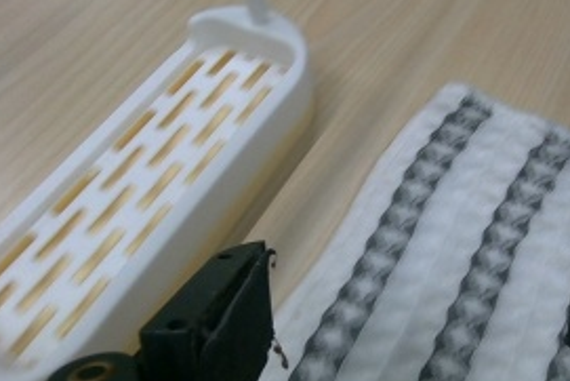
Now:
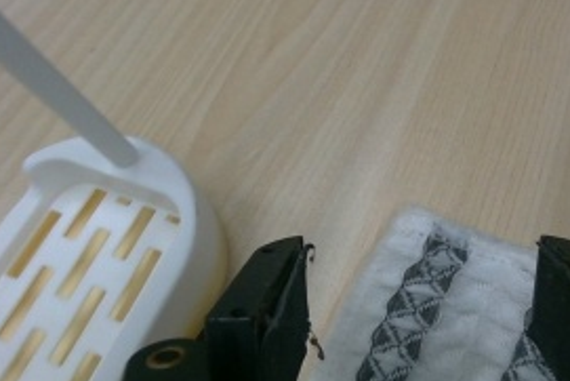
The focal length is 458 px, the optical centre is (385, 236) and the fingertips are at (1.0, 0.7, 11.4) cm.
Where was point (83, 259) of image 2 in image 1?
[217, 90]
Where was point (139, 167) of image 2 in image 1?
[271, 26]
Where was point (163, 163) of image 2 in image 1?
[287, 26]
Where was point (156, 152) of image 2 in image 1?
[284, 20]
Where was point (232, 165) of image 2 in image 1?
[324, 51]
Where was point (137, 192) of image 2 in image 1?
[263, 49]
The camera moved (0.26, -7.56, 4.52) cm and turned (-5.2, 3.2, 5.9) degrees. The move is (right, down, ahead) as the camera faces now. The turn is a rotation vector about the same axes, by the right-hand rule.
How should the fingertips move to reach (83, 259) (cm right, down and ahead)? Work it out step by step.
In image 1: (217, 90)
Lens distortion: small
With the camera's turn undone = (217, 90) rotated by (5.2, -3.2, -5.9) degrees = (164, 59)
Disparity in y = 59 - 259 = -200 px
Pixels from centre = 59 - 236 = -177 px
Depth = (focal length * move down - pixels from centre * move ahead) / disparity = (458 * (-7.56) - (-177) * 4.52) / (-200) = (-3462.48 - (-800.04)) / (-200) = -2662.44 / (-200) = 13.3 cm
Right of the camera = (x - centre x) * depth / focal length = (83 - 385) * 13.3 / 458 = -8.8 cm
Down from the camera = (y - centre y) * depth / focal length = (259 - 236) * 13.3 / 458 = 0.7 cm
Offset = (right, down, depth) - fingertips = (-8.8, 0.7, 13.3) - (1.0, 0.7, 11.4) = (-9.8, 0.0, 1.9) cm
Between the fingers? no
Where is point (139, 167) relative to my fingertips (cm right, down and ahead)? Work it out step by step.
In image 1: (271, 26)
Lens distortion: small
With the camera's turn undone = (271, 26) rotated by (5.2, -3.2, -5.9) degrees = (213, -16)
Disparity in y = -16 - 167 = -183 px
Pixels from centre = -16 - 236 = -252 px
Depth = (focal length * move down - pixels from centre * move ahead) / disparity = (458 * (-7.56) - (-252) * 4.52) / (-183) = (-3462.48 - (-1139.04)) / (-183) = -2323.44 / (-183) = 12.7 cm
Right of the camera = (x - centre x) * depth / focal length = (139 - 385) * 12.7 / 458 = -6.8 cm
Down from the camera = (y - centre y) * depth / focal length = (167 - 236) * 12.7 / 458 = -1.9 cm
Offset = (right, down, depth) - fingertips = (-6.8, -1.9, 12.7) - (1.0, 0.7, 11.4) = (-7.8, -2.6, 1.3) cm
Between the fingers? no
